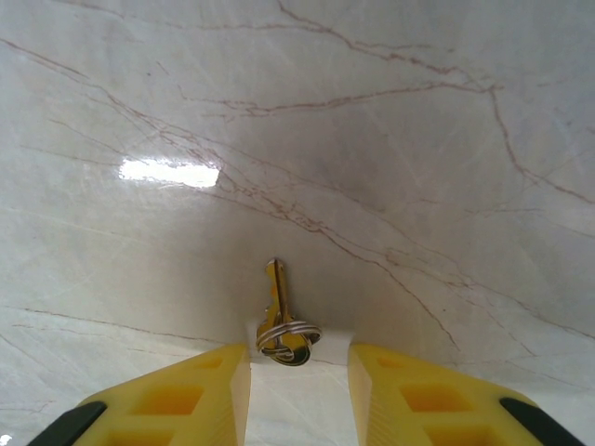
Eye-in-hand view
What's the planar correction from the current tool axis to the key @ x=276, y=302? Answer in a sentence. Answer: The gripper is lined up with the key @ x=276, y=302 once it moves 0.2 in left and 0.8 in up.
